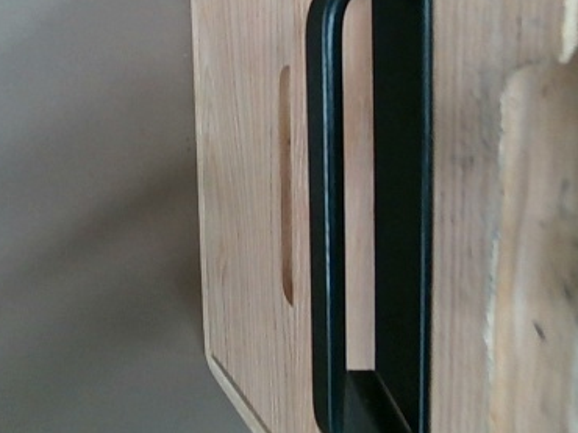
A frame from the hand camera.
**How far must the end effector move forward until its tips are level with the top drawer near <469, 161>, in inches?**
0.6 in

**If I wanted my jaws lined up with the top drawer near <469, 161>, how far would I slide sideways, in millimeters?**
right by 86 mm

